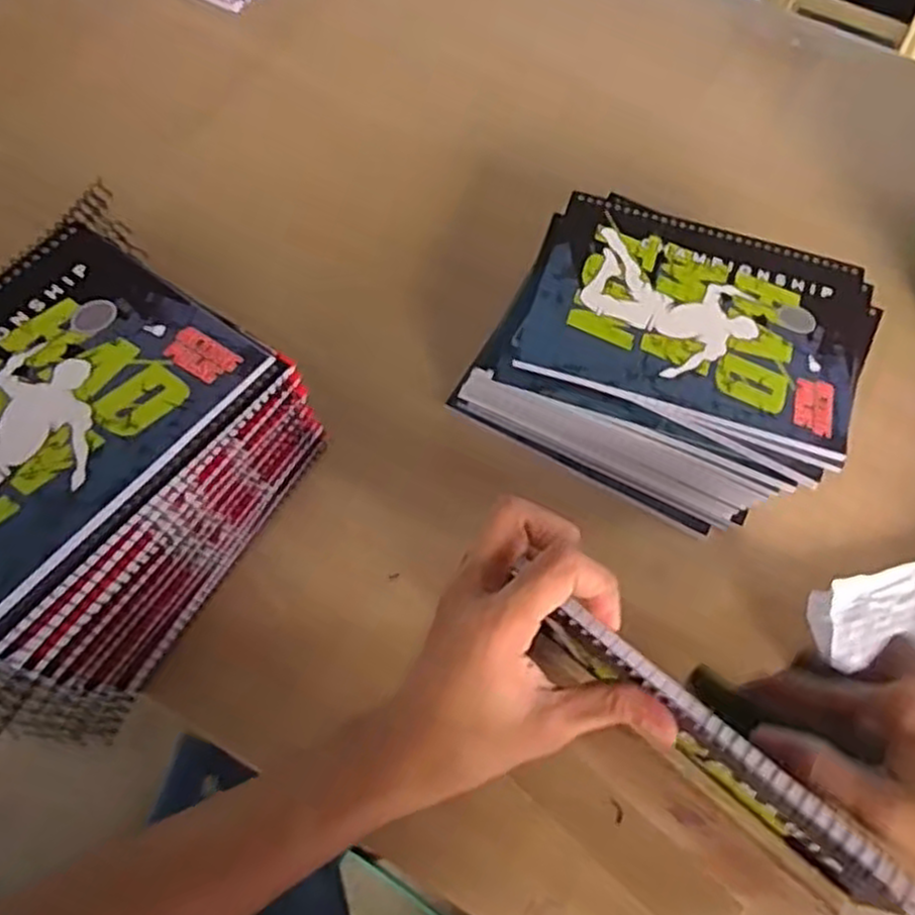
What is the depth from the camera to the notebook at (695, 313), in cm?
47.0
